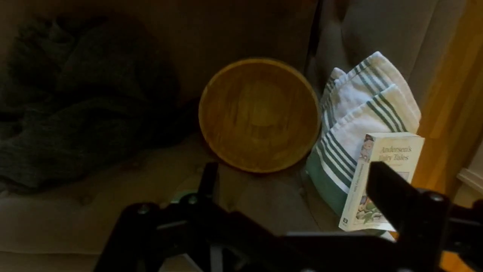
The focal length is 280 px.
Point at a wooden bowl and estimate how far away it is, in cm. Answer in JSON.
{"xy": [260, 113], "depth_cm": 74.3}
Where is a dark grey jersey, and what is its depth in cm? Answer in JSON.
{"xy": [86, 102], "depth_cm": 51.6}
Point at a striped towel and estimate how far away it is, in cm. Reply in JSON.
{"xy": [373, 109], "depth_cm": 49.8}
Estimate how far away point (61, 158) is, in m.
0.522
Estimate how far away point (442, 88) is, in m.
1.266
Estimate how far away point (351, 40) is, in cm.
54.7
